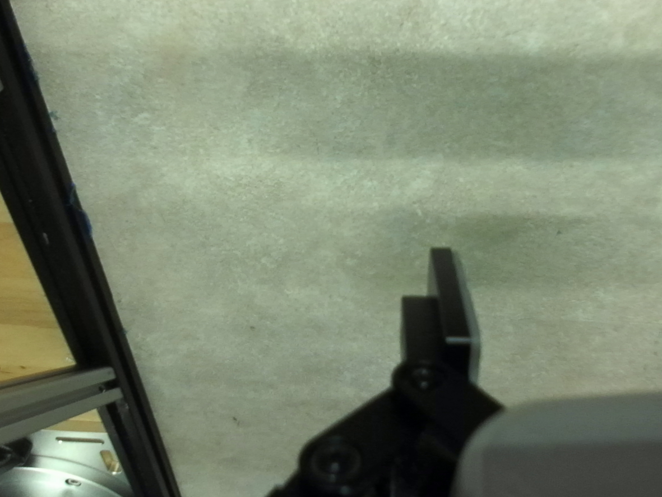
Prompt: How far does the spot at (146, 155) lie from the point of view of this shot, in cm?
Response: 26.0cm

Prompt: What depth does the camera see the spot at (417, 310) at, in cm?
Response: 13.3cm

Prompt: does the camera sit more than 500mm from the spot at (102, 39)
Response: no

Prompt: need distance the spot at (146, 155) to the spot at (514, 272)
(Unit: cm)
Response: 17.5cm

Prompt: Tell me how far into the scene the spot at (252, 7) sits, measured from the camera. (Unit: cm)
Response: 21.5cm

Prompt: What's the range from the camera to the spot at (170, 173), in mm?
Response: 264mm

